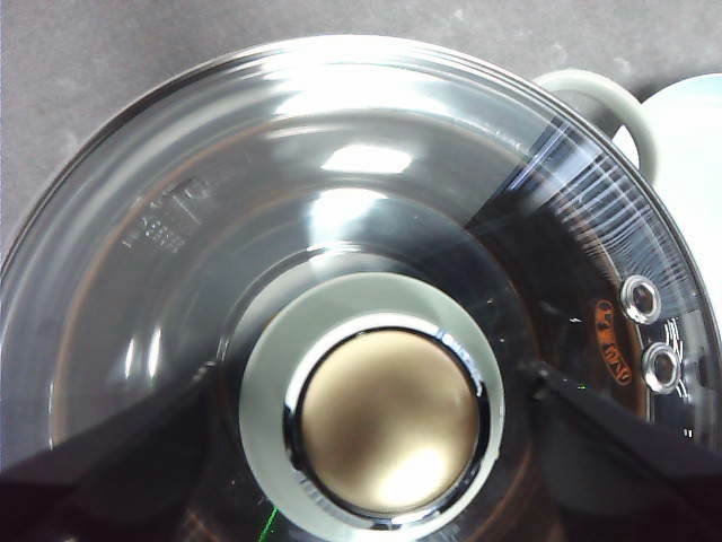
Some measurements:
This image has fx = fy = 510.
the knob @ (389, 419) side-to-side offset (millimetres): 5 to the right
